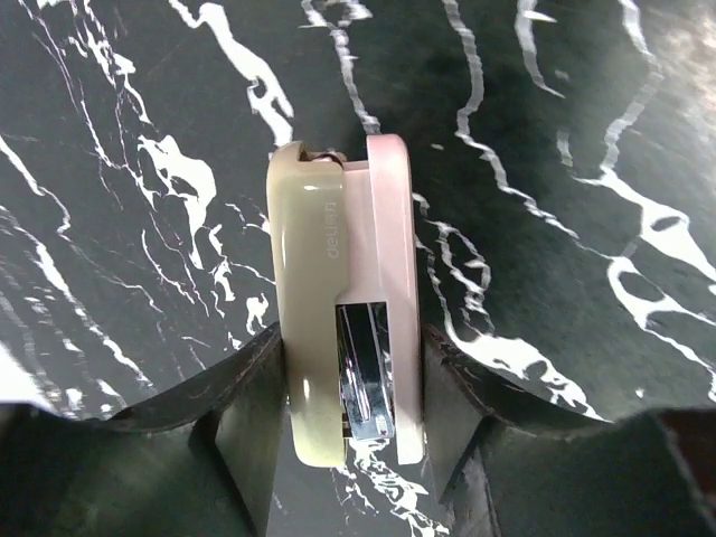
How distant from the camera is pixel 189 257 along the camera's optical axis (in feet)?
0.64

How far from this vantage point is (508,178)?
0.13 m

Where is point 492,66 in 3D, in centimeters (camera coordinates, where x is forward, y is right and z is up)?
(11.8, 3.6, 5.6)

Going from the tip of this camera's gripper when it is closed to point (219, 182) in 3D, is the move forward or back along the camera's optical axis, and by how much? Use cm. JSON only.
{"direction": "forward", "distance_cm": 2.1}

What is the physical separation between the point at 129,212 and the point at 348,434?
142mm

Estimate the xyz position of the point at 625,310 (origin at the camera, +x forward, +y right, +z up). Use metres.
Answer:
(0.130, 0.080, -0.011)

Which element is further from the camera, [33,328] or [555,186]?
[33,328]

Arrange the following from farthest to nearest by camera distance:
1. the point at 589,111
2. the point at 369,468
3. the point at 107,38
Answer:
1. the point at 369,468
2. the point at 107,38
3. the point at 589,111

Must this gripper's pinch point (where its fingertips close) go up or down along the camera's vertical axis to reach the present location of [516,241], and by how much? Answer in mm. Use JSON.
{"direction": "up", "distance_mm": 29}

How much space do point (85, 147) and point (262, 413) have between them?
6.28 inches

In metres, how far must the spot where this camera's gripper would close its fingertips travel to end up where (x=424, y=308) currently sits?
0.03

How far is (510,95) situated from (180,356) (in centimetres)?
19.6

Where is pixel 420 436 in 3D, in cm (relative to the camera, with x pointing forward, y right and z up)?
(12.8, 1.8, -4.8)

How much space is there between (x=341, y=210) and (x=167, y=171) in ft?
0.34

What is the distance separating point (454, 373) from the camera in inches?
3.83

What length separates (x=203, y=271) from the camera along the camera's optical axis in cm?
19.4

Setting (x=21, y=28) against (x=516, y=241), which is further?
(x=21, y=28)

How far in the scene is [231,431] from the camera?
79 mm

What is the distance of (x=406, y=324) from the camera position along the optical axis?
0.393ft

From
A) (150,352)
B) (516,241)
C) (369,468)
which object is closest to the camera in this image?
(516,241)

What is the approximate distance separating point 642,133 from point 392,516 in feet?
0.64

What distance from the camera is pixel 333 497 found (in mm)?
226

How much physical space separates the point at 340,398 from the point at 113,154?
0.478 ft

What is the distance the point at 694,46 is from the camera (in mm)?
100

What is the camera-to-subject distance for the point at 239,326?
0.20 metres

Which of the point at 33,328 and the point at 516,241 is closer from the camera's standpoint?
the point at 516,241

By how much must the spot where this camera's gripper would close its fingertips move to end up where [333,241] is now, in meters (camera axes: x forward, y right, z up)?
(-0.034, -0.005, 0.028)
